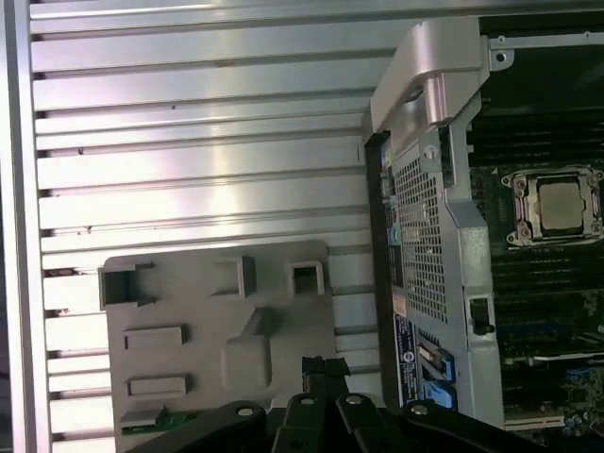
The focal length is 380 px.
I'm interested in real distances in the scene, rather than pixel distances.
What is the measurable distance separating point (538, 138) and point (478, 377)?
0.881 ft

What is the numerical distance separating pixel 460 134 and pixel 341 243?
173 mm

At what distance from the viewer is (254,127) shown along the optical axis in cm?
37.5

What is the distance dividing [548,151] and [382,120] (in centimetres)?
19.1

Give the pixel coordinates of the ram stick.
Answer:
(168, 422)

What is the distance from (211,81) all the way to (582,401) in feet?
1.567

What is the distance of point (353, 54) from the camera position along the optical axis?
378mm

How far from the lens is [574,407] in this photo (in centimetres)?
35.4

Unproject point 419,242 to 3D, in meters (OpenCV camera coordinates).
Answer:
(0.086, 0.007, 0.271)

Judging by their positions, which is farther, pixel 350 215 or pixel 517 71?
pixel 350 215

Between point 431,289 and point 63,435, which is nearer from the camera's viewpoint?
point 431,289

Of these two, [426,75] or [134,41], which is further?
[134,41]

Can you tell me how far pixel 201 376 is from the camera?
356 mm

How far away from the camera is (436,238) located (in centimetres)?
23.9

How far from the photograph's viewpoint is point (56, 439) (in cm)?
36.1

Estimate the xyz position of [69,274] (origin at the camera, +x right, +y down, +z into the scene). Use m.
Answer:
(-0.230, 0.042, 0.369)

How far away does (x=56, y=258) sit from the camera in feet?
1.201

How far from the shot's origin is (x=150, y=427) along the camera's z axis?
33.1cm
